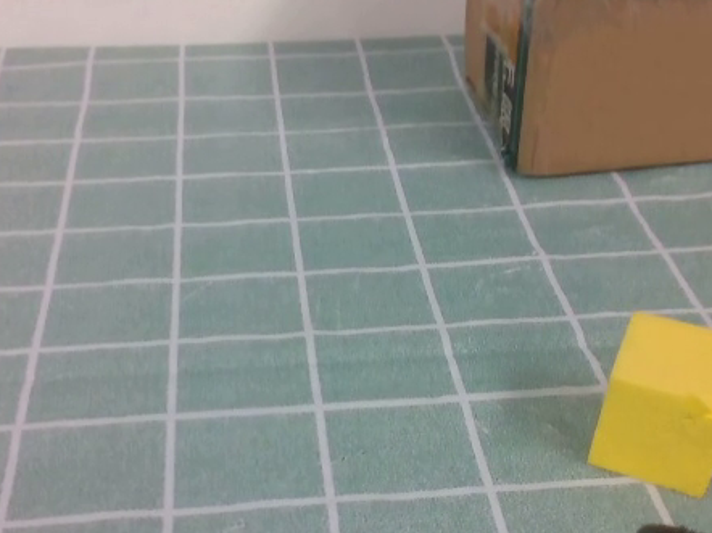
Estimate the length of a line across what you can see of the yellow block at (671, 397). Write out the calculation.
Actual size ≈ 4.8 cm
Opposite edges: (647, 480), (693, 326)
Apparent size = √((693 − 647)² + (480 − 326)²) = 161 px
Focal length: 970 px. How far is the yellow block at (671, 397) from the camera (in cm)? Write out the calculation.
Depth = focal length × actual size ÷ apparent size = 970 × 4.8 ÷ 161 = 28.9 cm
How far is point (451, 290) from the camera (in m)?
0.373
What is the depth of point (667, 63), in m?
0.404
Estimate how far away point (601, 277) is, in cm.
37.8
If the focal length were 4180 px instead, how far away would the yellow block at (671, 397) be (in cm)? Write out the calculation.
Depth = focal length × actual size ÷ apparent size = 4180 × 4.8 ÷ 161 = 124.6 cm
